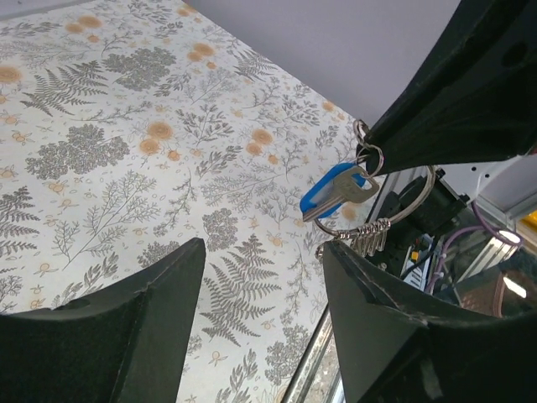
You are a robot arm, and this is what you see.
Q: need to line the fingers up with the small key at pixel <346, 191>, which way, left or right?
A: Right, I think.
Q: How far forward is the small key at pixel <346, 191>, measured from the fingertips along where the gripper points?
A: About 4.4 centimetres.
